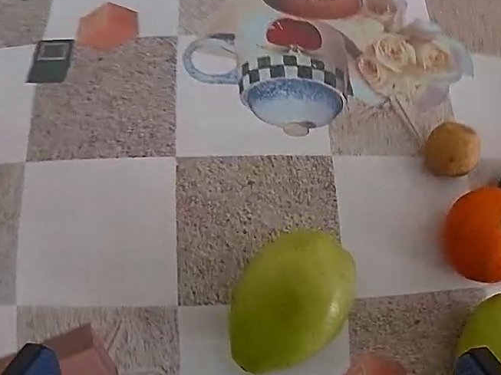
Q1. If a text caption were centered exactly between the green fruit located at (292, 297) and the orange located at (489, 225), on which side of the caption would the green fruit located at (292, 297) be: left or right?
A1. Left

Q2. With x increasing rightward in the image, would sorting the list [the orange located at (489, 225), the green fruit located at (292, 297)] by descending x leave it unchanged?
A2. Yes

